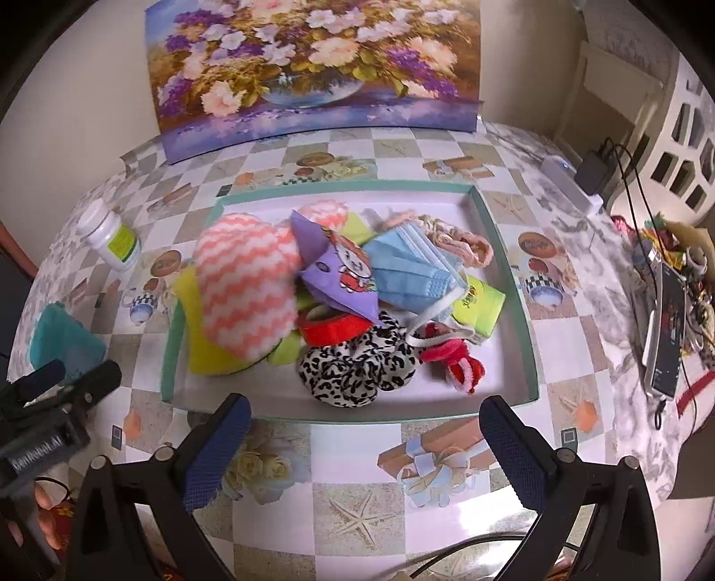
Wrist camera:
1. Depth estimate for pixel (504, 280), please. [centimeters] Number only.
21.7
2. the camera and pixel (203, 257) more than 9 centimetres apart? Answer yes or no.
Yes
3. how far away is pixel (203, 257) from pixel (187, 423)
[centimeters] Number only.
14.0
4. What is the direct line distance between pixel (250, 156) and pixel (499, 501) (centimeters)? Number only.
52.5
